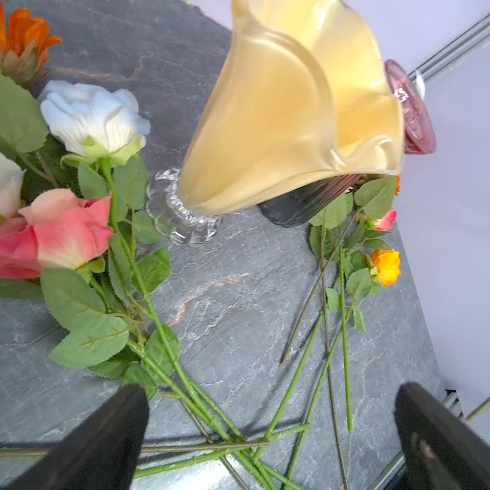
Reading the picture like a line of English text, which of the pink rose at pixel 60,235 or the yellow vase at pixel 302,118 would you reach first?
the pink rose
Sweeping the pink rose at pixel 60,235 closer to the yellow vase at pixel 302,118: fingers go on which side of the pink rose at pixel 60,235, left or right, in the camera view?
left
